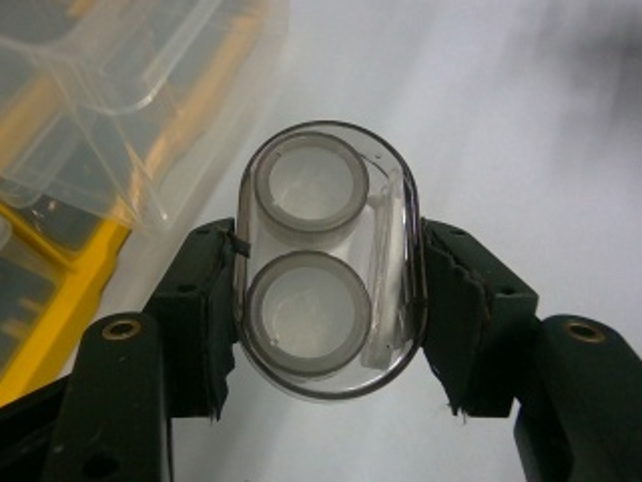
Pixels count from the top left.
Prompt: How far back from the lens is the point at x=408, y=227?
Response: 90 mm.

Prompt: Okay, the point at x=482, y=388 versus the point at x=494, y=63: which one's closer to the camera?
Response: The point at x=482, y=388.

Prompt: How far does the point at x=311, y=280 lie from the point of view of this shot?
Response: 84 mm.

